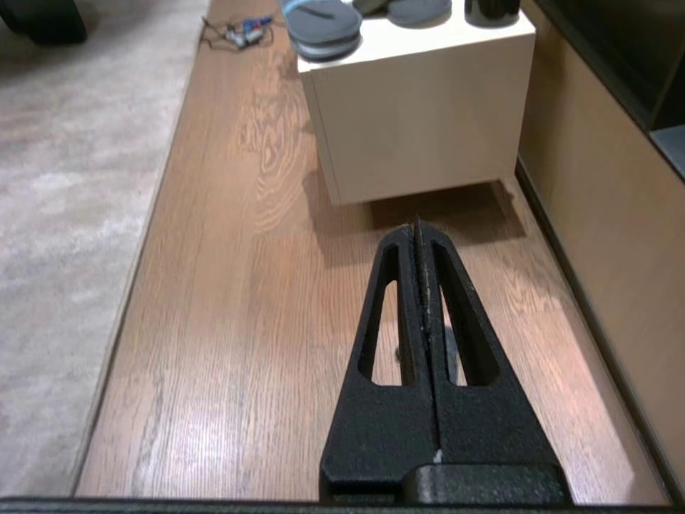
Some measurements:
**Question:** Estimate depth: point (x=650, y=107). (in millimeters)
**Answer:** 555 mm

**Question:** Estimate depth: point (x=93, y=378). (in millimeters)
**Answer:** 877 mm

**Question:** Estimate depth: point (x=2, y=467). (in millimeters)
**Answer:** 792 mm

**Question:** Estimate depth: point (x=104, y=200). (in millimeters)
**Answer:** 1217 mm

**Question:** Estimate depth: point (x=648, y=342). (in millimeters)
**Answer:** 613 mm

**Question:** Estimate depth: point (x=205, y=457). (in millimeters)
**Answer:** 753 mm

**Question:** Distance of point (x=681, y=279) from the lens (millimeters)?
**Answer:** 522 mm

